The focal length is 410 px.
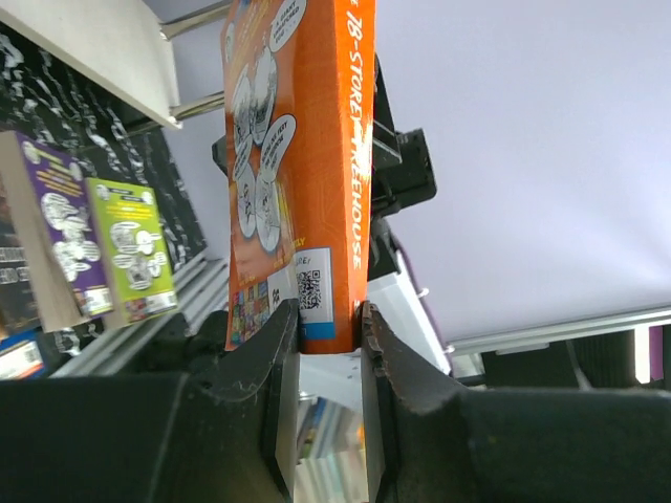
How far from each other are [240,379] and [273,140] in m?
0.102

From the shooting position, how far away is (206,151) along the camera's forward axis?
0.776m

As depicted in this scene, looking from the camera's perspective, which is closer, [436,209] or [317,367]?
[317,367]

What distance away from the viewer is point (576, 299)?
803mm

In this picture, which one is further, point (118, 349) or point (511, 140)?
point (511, 140)

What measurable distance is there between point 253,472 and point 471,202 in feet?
2.496

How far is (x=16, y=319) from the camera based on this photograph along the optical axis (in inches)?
13.64

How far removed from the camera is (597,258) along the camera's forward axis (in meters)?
0.769

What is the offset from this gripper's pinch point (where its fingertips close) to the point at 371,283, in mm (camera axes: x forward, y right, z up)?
(309, 41, -12)

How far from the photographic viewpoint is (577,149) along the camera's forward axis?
705 millimetres

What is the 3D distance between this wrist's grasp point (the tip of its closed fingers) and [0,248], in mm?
360

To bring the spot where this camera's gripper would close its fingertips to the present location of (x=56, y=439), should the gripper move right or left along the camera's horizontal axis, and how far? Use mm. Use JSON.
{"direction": "left", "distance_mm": 19}

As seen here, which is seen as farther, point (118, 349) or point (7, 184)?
point (118, 349)

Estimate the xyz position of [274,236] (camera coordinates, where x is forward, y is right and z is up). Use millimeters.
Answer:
(154, -24, 7)

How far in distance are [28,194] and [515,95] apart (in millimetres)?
703

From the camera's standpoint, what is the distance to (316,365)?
0.560m

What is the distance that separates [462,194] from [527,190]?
0.116 metres

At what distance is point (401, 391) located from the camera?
6.6 centimetres

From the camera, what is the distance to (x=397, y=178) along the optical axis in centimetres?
40.5

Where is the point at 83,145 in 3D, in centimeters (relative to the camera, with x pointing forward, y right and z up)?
(55.4, -34.8, 15.1)

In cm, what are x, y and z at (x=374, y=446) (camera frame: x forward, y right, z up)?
(7.7, 0.7, -3.6)

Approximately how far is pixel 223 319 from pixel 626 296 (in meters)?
0.753

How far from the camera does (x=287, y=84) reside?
14.3 cm

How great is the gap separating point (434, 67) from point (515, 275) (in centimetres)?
41.8

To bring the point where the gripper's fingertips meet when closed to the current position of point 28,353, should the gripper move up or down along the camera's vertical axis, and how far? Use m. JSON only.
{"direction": "down", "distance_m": 0.076}

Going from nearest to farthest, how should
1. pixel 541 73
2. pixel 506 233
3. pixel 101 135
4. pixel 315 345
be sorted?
pixel 315 345 < pixel 101 135 < pixel 541 73 < pixel 506 233

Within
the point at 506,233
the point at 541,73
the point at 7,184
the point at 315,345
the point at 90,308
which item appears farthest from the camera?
the point at 506,233
